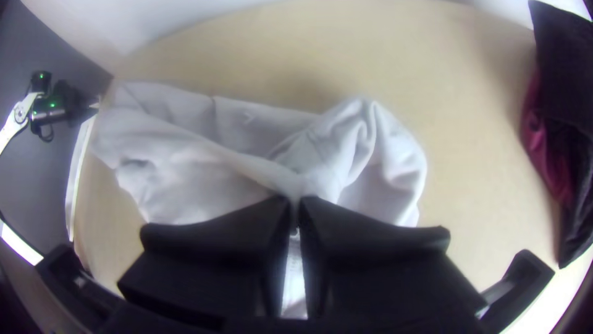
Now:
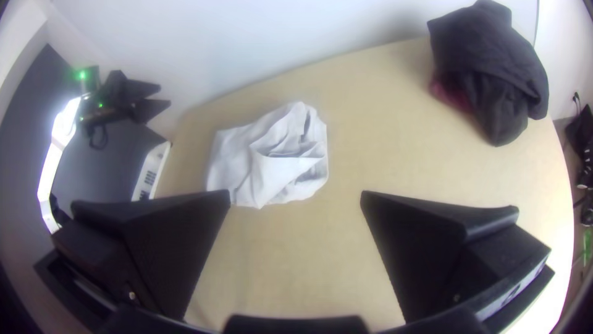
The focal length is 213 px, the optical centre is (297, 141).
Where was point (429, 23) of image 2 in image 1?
[535, 10]
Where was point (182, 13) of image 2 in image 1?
out of view
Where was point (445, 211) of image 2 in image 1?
on the gripper
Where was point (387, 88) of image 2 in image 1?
[448, 89]
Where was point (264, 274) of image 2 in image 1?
out of view
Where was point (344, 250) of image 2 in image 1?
out of view
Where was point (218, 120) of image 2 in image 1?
[143, 76]
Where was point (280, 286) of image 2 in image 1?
out of view
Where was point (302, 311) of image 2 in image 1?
out of view
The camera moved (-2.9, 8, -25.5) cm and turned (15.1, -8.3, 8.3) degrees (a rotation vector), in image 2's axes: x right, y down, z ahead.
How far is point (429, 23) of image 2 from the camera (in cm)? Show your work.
Same point in image 1: (535, 10)
Lens distortion: too large to triangulate
Depth by eye ≈ 32.3 cm
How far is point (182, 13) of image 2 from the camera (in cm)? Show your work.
Same point in image 1: out of view, so can't triangulate
Depth by eye ≈ 55.5 cm
